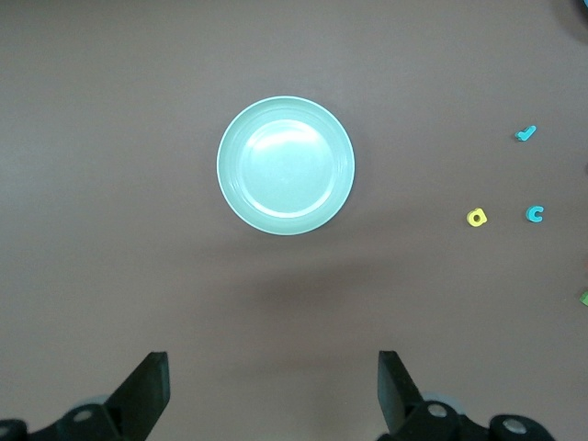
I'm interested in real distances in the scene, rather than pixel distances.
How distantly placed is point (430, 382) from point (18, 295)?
0.69m

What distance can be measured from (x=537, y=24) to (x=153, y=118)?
559 millimetres

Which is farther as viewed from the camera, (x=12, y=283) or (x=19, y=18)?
(x=12, y=283)

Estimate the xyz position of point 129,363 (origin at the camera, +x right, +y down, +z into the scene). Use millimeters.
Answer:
(-283, 234, 596)

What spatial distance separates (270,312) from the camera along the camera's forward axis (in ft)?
1.88

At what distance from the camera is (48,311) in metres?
0.58

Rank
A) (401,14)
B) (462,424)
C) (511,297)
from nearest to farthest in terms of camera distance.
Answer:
(462,424) → (401,14) → (511,297)

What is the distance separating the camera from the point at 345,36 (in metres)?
0.50

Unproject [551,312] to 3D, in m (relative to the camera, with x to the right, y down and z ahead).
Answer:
(0.408, 0.141, 0.565)

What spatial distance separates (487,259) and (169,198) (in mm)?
501

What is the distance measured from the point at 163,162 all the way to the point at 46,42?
0.23 metres

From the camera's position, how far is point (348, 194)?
538 mm

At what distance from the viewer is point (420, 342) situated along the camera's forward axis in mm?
578

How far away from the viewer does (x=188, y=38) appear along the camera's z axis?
1.645 ft

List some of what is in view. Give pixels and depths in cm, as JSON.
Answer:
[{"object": "green plate", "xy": [286, 164], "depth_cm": 52.6}]

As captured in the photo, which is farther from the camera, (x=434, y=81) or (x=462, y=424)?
(x=434, y=81)

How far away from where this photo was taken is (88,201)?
0.55m

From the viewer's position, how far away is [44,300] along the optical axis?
57.8 cm
